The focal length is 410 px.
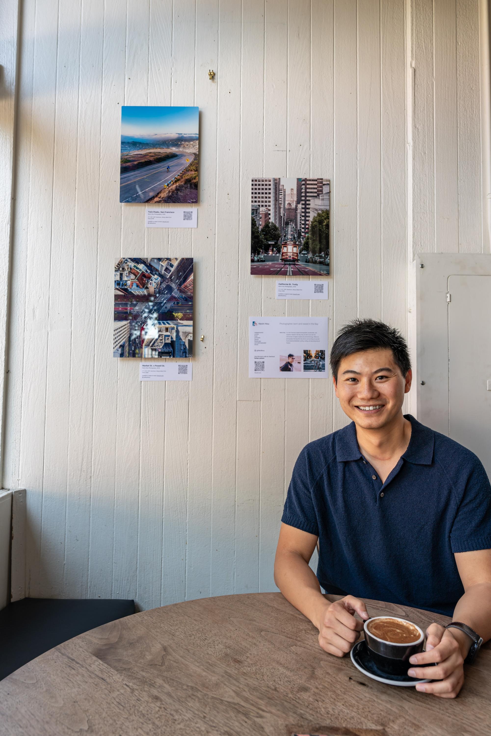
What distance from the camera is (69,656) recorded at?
72cm

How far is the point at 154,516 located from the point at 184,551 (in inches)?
7.7

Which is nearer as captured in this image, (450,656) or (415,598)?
(450,656)

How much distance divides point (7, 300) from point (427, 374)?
1.83m

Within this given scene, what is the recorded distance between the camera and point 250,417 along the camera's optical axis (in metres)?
1.78

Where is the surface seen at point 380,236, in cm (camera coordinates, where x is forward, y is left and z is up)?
(182, -60, 58)

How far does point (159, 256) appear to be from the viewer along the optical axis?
1811mm

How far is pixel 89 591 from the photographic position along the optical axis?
1752 millimetres

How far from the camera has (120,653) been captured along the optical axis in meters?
0.73

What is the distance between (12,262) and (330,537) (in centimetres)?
172

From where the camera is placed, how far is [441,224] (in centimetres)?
182

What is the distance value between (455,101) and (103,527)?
2.42 m

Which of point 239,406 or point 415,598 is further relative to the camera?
point 239,406

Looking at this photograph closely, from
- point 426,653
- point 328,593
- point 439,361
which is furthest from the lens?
point 439,361

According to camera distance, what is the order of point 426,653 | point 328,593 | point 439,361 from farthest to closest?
point 439,361, point 328,593, point 426,653

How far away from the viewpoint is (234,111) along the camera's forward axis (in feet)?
5.99

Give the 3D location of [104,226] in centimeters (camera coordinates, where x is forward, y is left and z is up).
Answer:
(183, 63, 63)

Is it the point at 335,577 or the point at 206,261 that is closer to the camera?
the point at 335,577

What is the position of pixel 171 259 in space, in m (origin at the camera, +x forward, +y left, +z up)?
(1.80, 0.32, 0.48)

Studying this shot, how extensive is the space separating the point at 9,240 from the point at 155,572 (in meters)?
1.58

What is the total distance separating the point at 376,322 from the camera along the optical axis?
1.23 m

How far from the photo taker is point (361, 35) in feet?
6.02

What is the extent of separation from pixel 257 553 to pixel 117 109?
205 centimetres
